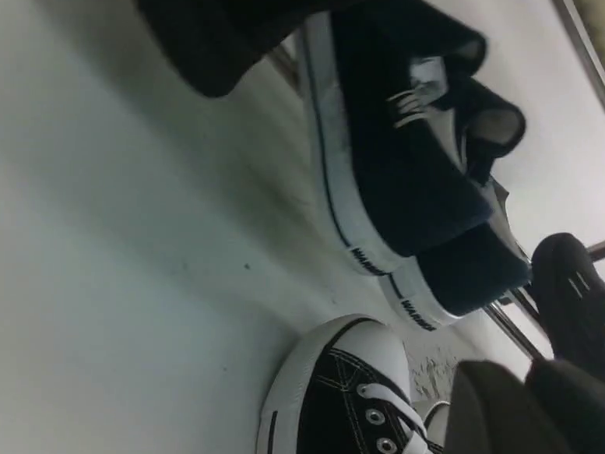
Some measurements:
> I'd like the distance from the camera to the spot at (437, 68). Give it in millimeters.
Approximately 447 mm.
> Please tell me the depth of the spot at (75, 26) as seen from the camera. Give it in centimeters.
Depth: 37.8 cm.
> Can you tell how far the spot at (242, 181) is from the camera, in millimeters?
The spot at (242, 181) sits about 475 mm away.
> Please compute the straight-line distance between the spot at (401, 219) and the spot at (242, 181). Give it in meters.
Around 0.125 m, point to point.
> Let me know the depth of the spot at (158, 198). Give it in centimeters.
Approximately 38.2 cm.
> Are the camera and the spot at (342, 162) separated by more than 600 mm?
No.
